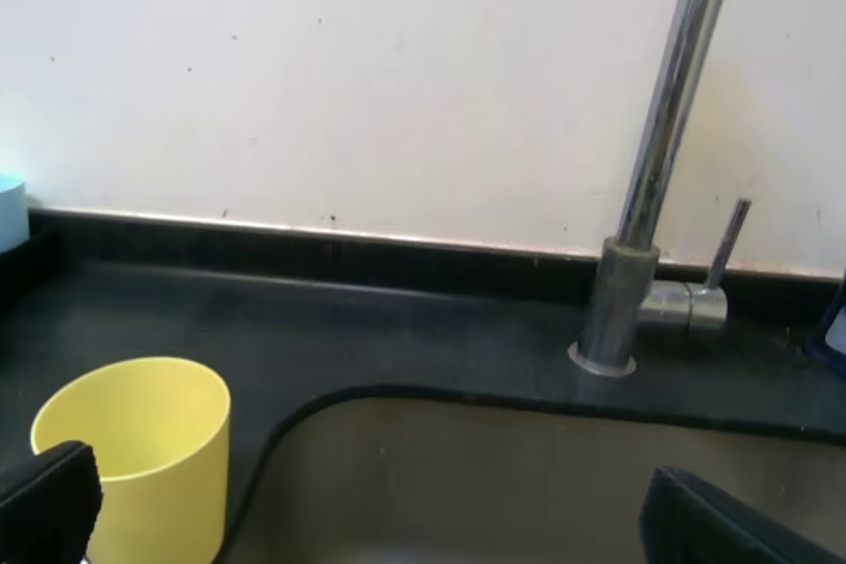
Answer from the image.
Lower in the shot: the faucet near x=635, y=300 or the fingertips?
The fingertips.
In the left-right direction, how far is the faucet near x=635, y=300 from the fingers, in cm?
17.4 centimetres to the right.
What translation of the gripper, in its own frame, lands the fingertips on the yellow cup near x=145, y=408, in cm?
10.7 centimetres to the left, 9.7 centimetres down and 13.2 centimetres forward.
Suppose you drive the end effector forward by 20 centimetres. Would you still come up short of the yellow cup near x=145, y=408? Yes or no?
No.
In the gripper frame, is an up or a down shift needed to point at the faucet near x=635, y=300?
Down.
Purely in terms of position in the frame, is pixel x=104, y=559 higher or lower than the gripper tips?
Lower.
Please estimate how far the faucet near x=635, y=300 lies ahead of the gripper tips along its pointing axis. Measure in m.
About 0.264 metres.
